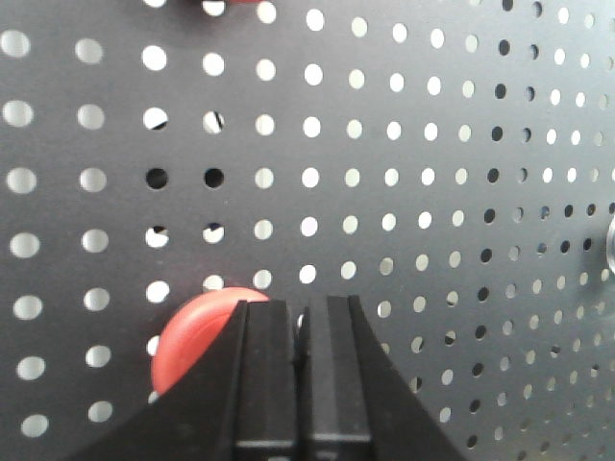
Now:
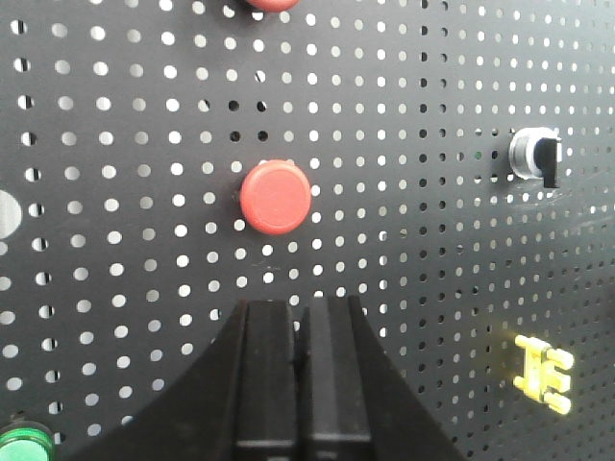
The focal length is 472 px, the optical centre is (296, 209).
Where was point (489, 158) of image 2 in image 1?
[580, 250]
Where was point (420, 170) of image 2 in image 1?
[481, 274]
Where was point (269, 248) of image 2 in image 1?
hidden
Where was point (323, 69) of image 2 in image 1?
[333, 111]
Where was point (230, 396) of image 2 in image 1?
on the gripper
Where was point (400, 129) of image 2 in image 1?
[455, 210]
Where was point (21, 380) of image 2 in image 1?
out of view
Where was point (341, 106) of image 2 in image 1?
[361, 174]
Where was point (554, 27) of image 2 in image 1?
out of view
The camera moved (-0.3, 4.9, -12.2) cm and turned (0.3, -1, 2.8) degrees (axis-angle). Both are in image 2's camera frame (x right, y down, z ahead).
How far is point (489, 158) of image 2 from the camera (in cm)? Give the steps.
Match in image 1: (580, 250)
Lens distortion: small
With the camera's turn undone = (580, 250) rotated by (-0.3, 1, -2.8) degrees = (593, 239)
Shift in x = 593 - 489 = 104 px
Pixels from centre = 593 - 296 = 297 px
Depth = (focal length * move right - pixels from centre * move ahead) / shift = (472 * (-0.3) - 297 * (-12.2)) / 104 = (-141.6 - (-3623.4)) / 104 = 3481.8 / 104 = 33.5 cm
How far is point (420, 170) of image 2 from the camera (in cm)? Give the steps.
Match in image 1: (481, 274)
Lens distortion: small
With the camera's turn undone = (481, 274) rotated by (-0.3, 1, -2.8) degrees = (494, 268)
Shift in y = 268 - 170 = 98 px
Pixels from centre = 268 - 209 = 59 px
Depth = (focal length * move down - pixels from centre * move ahead) / shift = (472 * 4.9 - 59 * (-12.2)) / 98 = (2312.8 - (-719.8)) / 98 = 3032.6 / 98 = 30.9 cm
